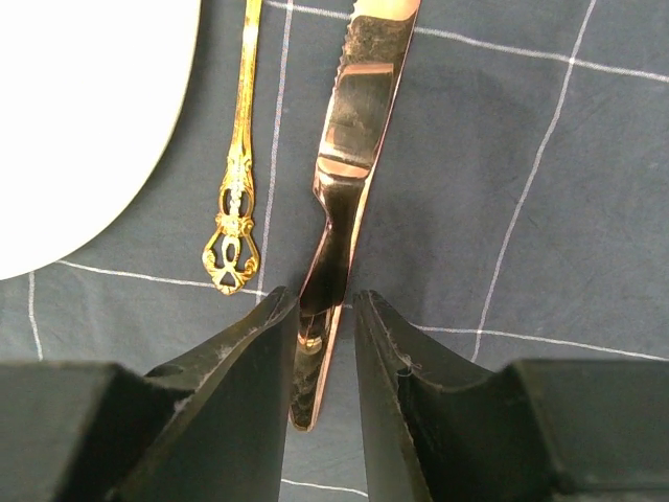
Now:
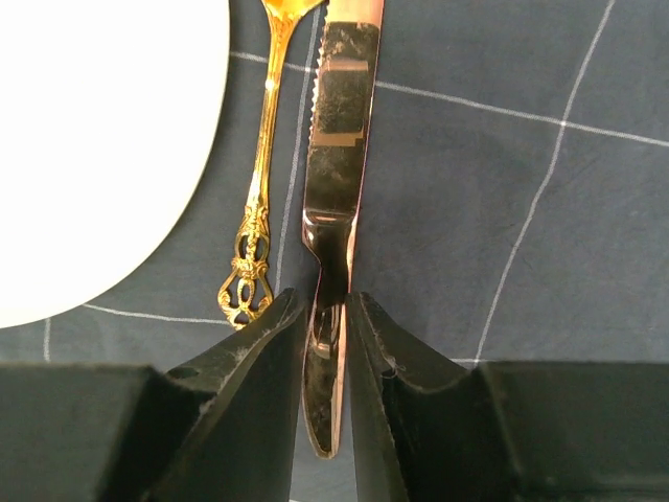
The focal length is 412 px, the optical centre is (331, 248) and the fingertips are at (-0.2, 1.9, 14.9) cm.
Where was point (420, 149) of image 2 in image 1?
[415, 91]
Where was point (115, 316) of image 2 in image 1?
[98, 275]
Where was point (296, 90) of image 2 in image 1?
[278, 30]
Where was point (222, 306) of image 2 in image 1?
[207, 267]
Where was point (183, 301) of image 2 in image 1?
[167, 260]
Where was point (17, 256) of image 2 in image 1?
out of view
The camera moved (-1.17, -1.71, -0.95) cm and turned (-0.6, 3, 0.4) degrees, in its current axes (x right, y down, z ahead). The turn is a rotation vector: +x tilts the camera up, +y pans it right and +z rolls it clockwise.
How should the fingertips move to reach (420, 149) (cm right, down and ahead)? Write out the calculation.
Same point in image 1: (415, 91)
Lens distortion: small
Without the rotation = (415, 91) rotated by (0.6, -3, -0.4) degrees = (392, 87)
Shift in y = 87 - 149 = -62 px
Pixels from centre = 87 - 248 = -161 px
Depth = (focal length * move down - pixels from centre * move ahead) / shift = (412 * (-1.71) - (-161) * (-0.95)) / (-62) = (-704.52 - 152.95) / (-62) = -857.47 / (-62) = 13.8 cm
Right of the camera = (x - centre x) * depth / focal length = (420 - 331) * 13.8 / 412 = 3.0 cm
Down from the camera = (y - centre y) * depth / focal length = (149 - 248) * 13.8 / 412 = -3.3 cm
Offset = (right, down, depth) - fingertips = (3.0, -3.3, 13.8) - (-0.2, 1.9, 14.9) = (3.2, -5.2, -1.1) cm
Between the fingers? no
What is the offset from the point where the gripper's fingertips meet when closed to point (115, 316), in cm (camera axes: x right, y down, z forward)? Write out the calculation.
Same point in image 1: (98, 275)
Lens distortion: small
Without the rotation = (98, 275) rotated by (0.6, -3, -0.4) degrees = (69, 273)
Shift in x = 69 - 115 = -46 px
Pixels from centre = 69 - 331 = -262 px
Depth = (focal length * move right - pixels from centre * move ahead) / shift = (412 * (-1.17) - (-262) * (-0.95)) / (-46) = (-482.04 - 248.9) / (-46) = -730.94 / (-46) = 15.9 cm
Right of the camera = (x - centre x) * depth / focal length = (115 - 331) * 15.9 / 412 = -8.3 cm
Down from the camera = (y - centre y) * depth / focal length = (316 - 248) * 15.9 / 412 = 2.6 cm
Offset = (right, down, depth) - fingertips = (-8.3, 2.6, 15.9) - (-0.2, 1.9, 14.9) = (-8.1, 0.7, 1.0) cm
Between the fingers? no
